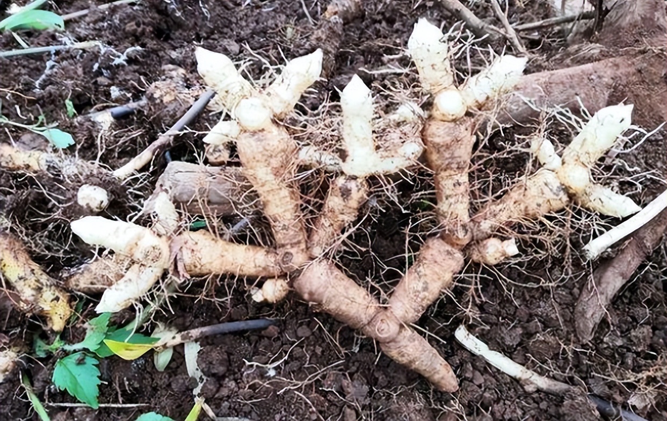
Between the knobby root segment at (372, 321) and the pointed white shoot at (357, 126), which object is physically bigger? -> The knobby root segment.
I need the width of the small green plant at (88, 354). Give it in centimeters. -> About 6.0 centimetres.
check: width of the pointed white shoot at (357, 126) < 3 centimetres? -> Yes.
